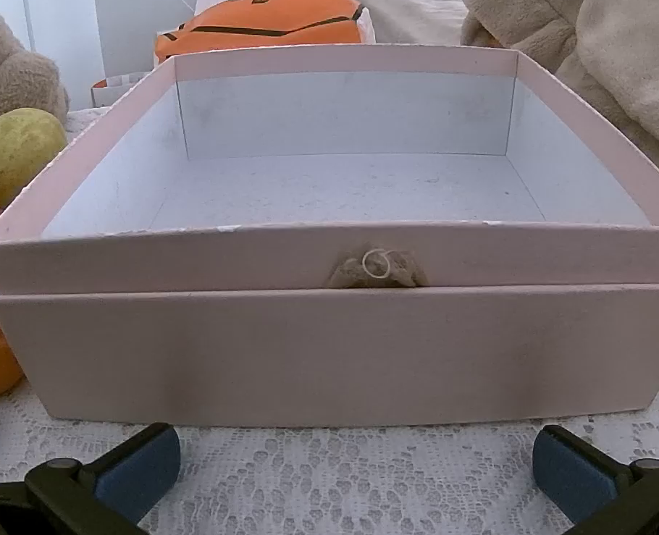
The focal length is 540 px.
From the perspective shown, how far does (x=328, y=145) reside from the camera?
30.2cm

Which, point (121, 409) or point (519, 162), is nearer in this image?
point (121, 409)

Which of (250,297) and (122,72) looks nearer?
(250,297)

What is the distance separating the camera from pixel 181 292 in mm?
115

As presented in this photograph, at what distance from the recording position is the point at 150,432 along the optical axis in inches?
4.49

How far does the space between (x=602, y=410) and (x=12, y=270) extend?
16.7 cm

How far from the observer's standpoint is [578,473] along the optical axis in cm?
9.8

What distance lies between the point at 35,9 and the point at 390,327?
1.39 metres

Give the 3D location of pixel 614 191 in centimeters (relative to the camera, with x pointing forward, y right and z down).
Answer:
(15.6, 9.1, -2.6)

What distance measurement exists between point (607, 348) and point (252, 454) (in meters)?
0.10

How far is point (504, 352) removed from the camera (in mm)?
122

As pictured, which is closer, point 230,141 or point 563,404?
point 563,404

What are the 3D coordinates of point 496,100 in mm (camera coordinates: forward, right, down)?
(283, 92, -95)

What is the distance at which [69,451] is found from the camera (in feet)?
0.47

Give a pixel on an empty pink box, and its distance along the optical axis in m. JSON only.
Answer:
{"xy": [350, 292], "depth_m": 0.118}

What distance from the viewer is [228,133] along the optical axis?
0.969 feet

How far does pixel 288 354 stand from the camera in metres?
0.12

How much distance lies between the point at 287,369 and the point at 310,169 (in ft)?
0.60
